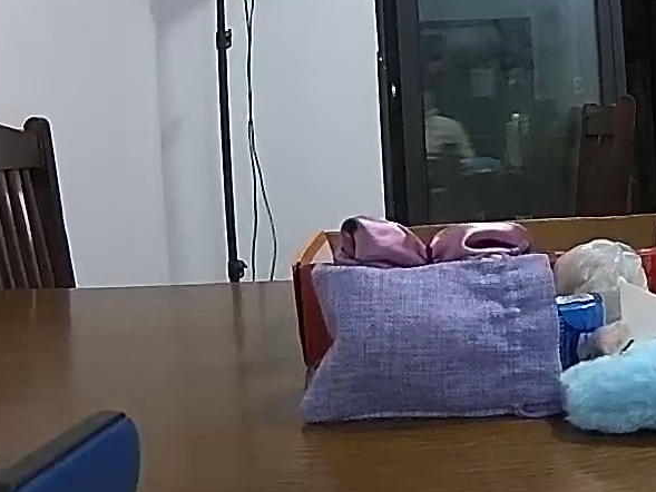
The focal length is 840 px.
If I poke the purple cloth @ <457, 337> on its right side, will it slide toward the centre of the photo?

Yes

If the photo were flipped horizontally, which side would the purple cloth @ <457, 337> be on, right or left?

Left

